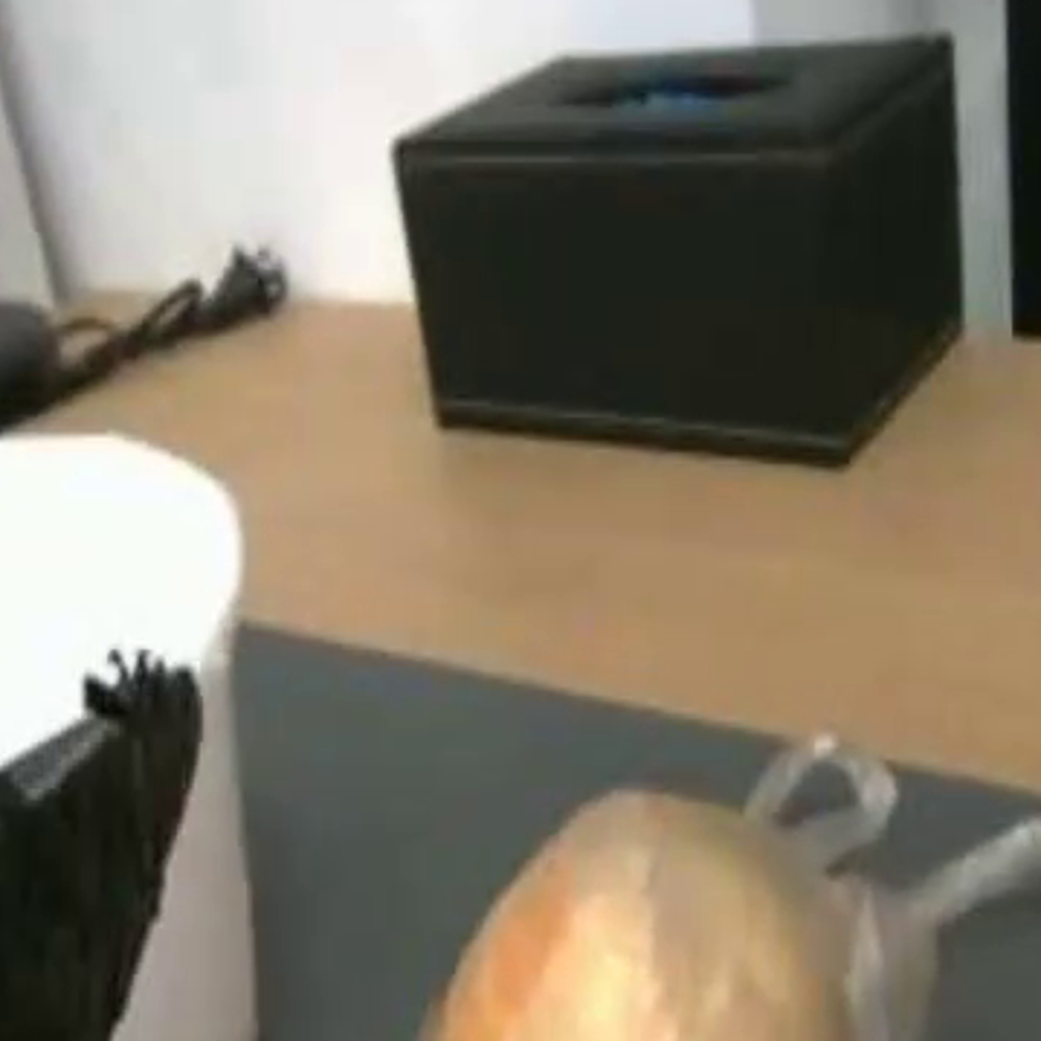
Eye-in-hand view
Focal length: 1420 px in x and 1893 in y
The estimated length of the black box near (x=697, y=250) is 22.6 centimeters.
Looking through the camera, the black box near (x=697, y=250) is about 52.9 centimeters away.
